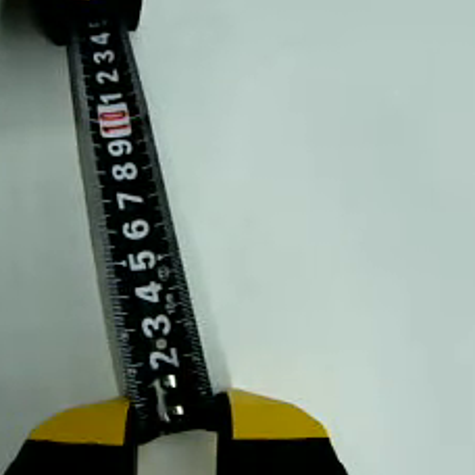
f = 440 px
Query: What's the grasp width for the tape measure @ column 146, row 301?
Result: About 2.3 centimetres.
